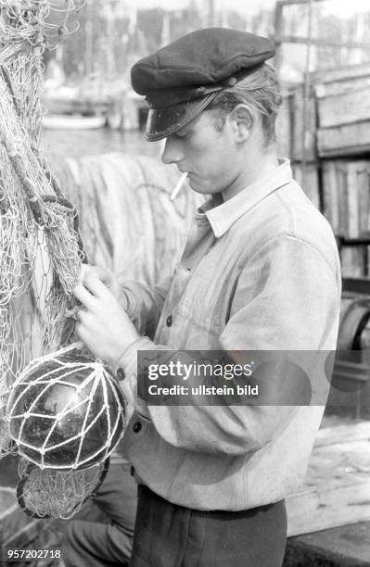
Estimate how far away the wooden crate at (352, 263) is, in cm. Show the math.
Edge pixels: (354, 246), (354, 277)
Physical span ≈ 27.5 cm
Apparent span = 277 - 246 = 31 px
Focal length ≈ 790 px
Distance from the camera = focal length × physical span / apparent span = 790 × 27.5 / 31 = 700.8 cm
